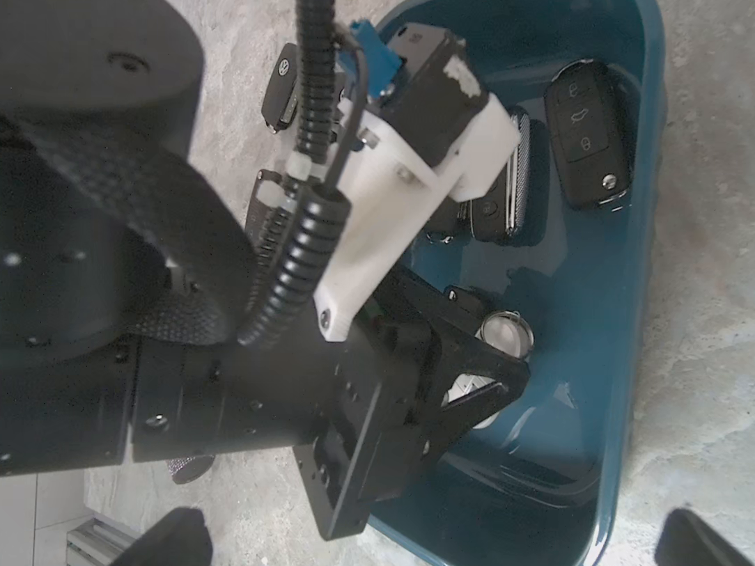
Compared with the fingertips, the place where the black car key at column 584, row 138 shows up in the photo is higher.
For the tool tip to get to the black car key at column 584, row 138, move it 2.9in to the right, 1.4in up and 6.4in forward.
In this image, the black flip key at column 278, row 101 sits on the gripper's left.
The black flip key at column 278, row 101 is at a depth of 15.9in.
